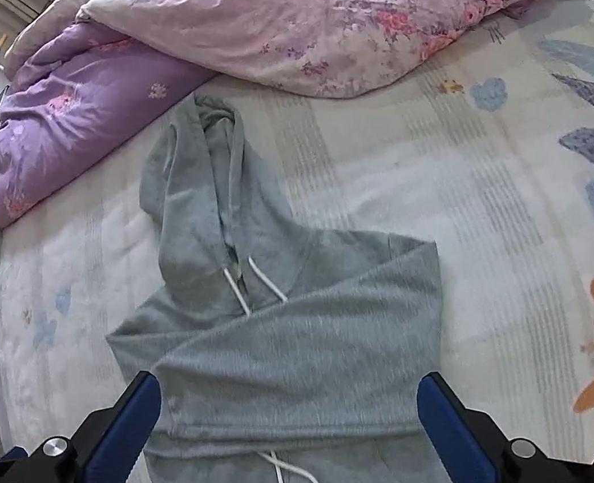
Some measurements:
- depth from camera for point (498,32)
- Somewhere near 44.7 centimetres.
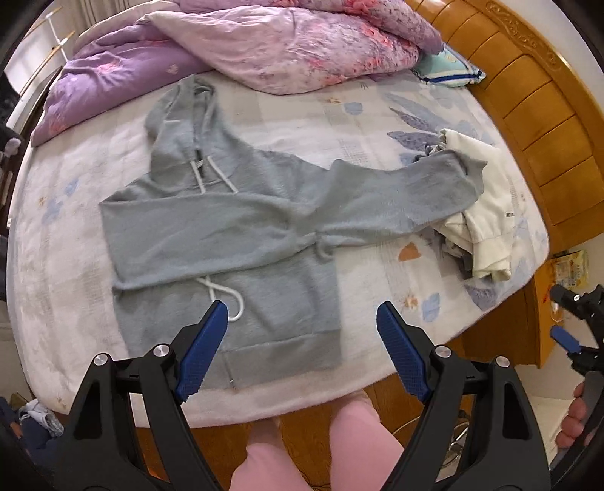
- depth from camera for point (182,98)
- Somewhere near 48.6 centimetres.
